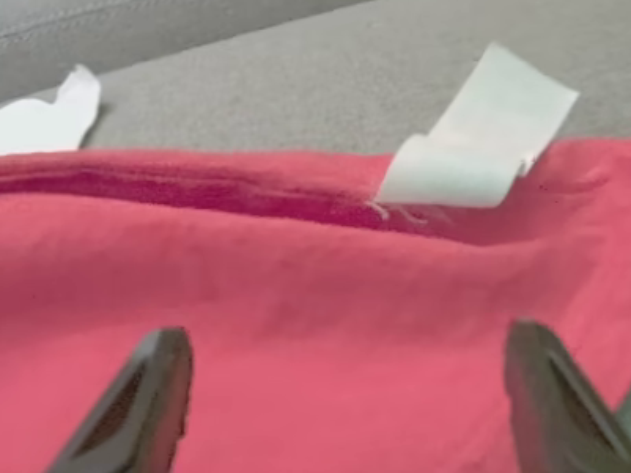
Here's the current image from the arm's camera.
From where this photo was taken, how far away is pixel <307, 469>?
Roughly 13.6 centimetres.
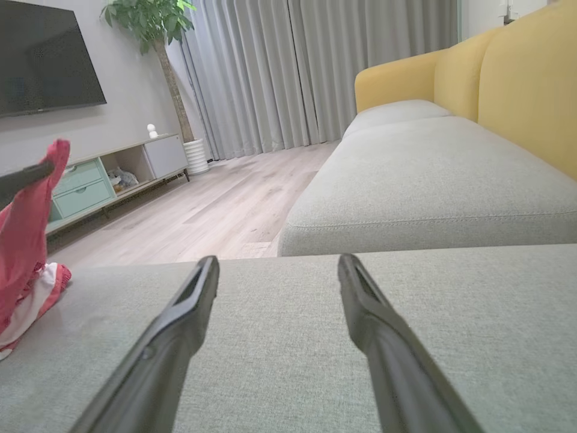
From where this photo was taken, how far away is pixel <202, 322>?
Roughly 8.4 centimetres.
